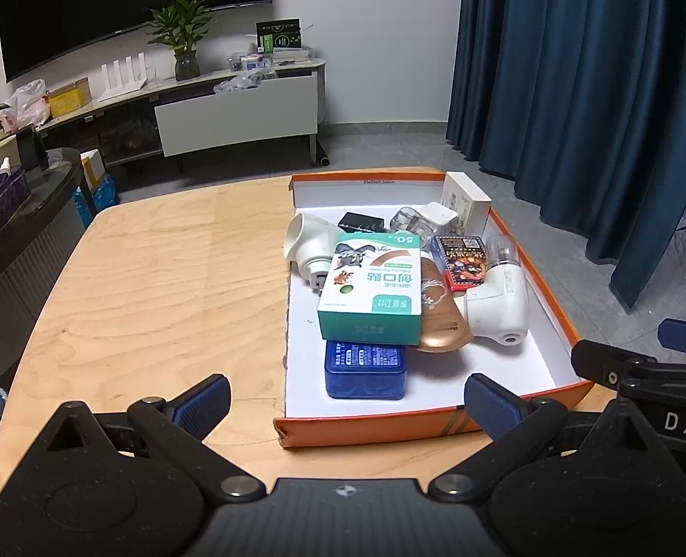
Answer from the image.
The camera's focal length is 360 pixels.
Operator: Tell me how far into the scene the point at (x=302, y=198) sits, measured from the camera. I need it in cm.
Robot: Estimated at 44.8 cm.
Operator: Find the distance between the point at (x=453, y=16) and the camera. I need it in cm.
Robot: Roughly 143.1 cm from the viewpoint.
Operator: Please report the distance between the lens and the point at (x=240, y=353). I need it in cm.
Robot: Its depth is about 29.8 cm.
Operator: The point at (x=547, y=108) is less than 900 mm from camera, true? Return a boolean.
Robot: False
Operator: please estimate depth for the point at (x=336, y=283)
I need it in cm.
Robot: It's about 27.2 cm away.
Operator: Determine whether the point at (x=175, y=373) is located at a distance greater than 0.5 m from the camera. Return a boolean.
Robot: False
